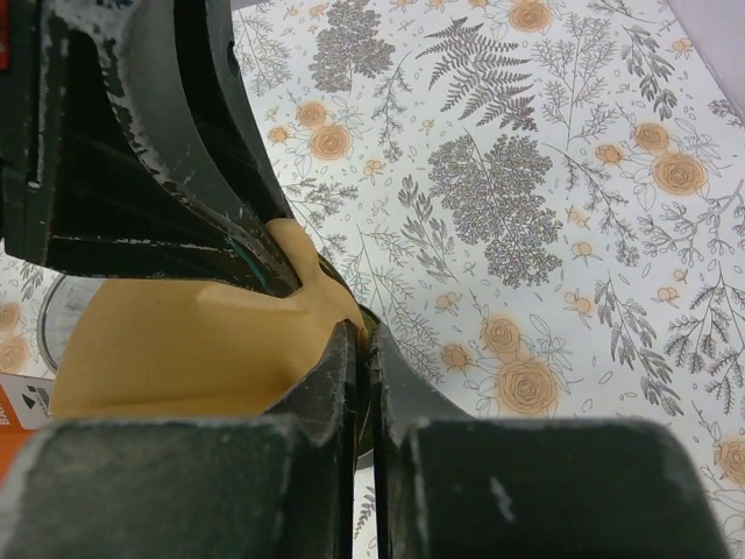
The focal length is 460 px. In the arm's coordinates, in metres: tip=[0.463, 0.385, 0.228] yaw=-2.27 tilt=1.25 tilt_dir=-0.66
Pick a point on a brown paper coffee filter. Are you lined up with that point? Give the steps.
Brown paper coffee filter: at (158, 346)
Spot straight below the gripper: (396, 403)
Error right in the image ≈ -0.077 m
Error up in the image ≈ 0.001 m
Image right, in the arm's axes = (cos(yaw), sin(yaw)) = (cos(-2.27), sin(-2.27)) = (-0.644, -0.765)
Image up, in the arm's axes = (-sin(yaw), cos(yaw)) = (0.765, -0.644)
Move = error right × image right + error up × image up = -0.077 × (-0.644, -0.765) + 0.001 × (0.765, -0.644) = (0.050, 0.058) m
Goal = tip + move = (0.463, 0.385) + (0.050, 0.058) = (0.513, 0.443) m
Distance to move = √(0.050² + 0.058²) = 0.077 m
Lined up (within 0.02 m)? 0.077 ≥ 0.02, so no
